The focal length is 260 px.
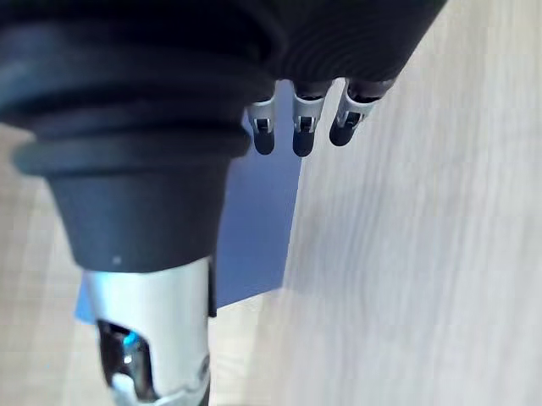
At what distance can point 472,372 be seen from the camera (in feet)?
0.402

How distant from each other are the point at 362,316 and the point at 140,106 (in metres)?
0.210

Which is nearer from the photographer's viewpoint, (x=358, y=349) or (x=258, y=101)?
(x=258, y=101)

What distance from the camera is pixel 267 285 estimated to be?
0.312 meters

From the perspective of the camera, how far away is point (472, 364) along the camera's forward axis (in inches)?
4.83

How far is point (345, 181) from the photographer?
0.817 ft

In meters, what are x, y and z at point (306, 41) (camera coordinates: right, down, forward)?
(0.011, -0.044, 0.065)

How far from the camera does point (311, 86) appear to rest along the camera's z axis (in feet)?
0.339

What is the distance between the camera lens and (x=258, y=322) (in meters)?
0.399

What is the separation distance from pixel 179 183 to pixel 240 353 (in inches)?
15.68

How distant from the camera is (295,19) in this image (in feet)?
0.186

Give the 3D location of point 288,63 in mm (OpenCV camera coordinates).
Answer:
(7, -43, 72)

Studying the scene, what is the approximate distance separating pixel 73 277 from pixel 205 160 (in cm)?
37.3

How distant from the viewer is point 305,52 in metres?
0.069

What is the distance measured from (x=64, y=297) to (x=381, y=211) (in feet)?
1.268

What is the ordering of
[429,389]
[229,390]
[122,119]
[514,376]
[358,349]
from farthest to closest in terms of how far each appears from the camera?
[229,390] → [358,349] → [429,389] → [514,376] → [122,119]

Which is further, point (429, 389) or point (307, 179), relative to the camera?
point (307, 179)
